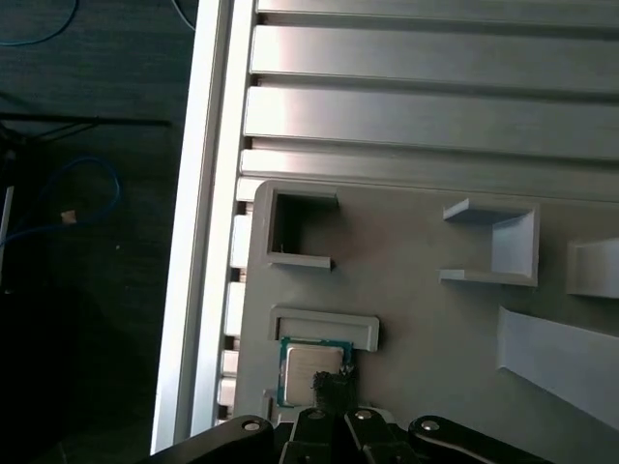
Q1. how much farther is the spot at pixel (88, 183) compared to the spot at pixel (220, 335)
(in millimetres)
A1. by 908 millimetres

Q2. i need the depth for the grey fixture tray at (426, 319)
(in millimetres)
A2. Roughly 210 millimetres.

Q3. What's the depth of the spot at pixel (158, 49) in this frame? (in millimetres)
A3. About 1148 millimetres.

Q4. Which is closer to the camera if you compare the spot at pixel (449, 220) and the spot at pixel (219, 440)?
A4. The spot at pixel (219, 440) is closest.

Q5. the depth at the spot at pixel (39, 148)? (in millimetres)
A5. About 1149 millimetres from the camera.

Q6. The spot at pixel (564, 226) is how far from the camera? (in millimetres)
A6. Looks like 209 millimetres.

